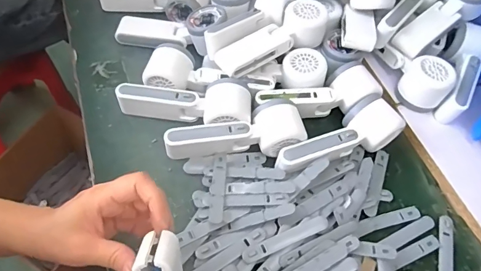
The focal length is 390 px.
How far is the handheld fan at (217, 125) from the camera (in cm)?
47.5
